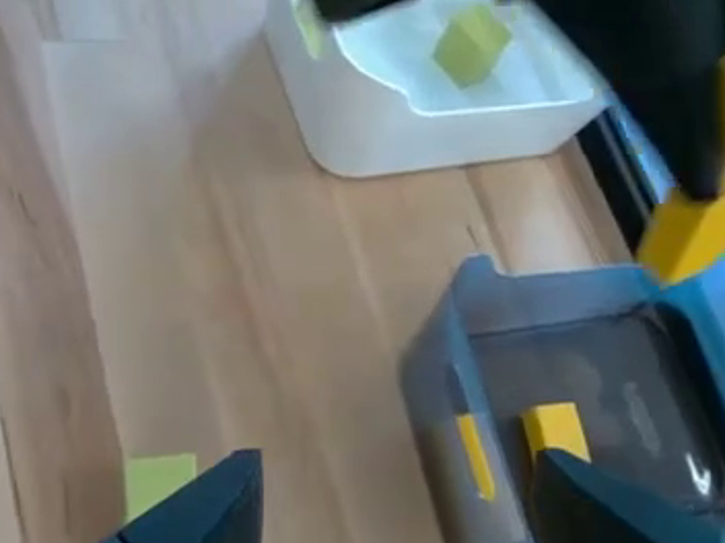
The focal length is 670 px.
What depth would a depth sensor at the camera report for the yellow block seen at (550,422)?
~33.8 cm
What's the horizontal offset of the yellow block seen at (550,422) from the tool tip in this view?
right by 9.5 cm
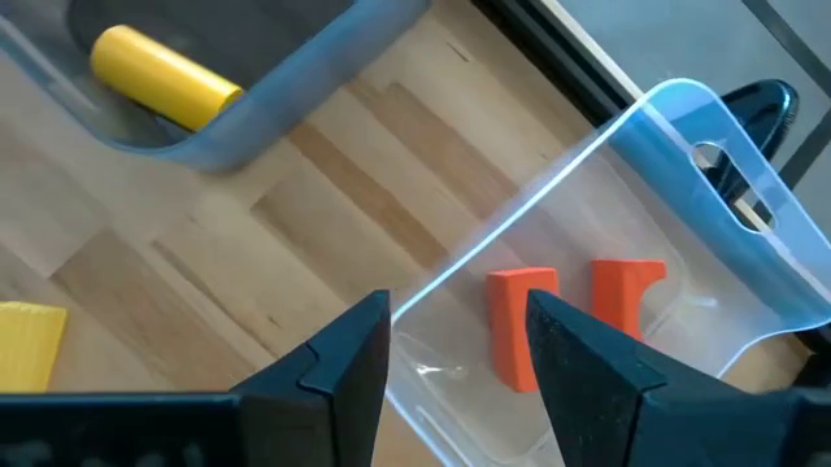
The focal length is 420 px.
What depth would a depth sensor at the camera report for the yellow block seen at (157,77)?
~20.4 cm
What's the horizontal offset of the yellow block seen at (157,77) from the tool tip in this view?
left by 14.1 cm
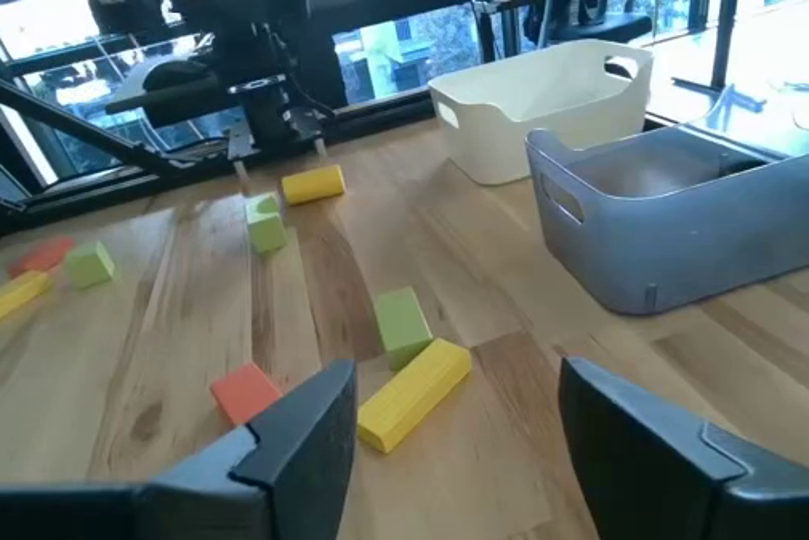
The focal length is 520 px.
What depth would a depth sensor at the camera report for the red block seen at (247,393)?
~29.7 cm
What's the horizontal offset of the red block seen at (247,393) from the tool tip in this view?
left by 10.6 cm
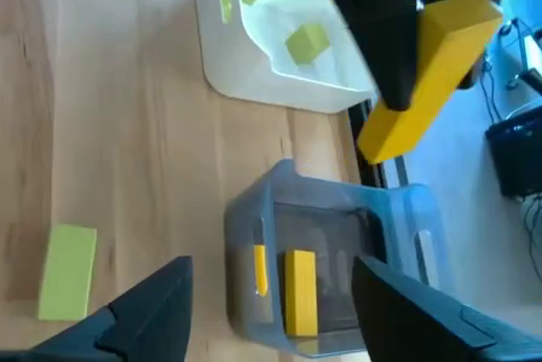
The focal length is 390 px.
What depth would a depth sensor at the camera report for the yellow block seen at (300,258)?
~35.5 cm
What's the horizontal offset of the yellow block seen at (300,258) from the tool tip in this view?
right by 4.5 cm
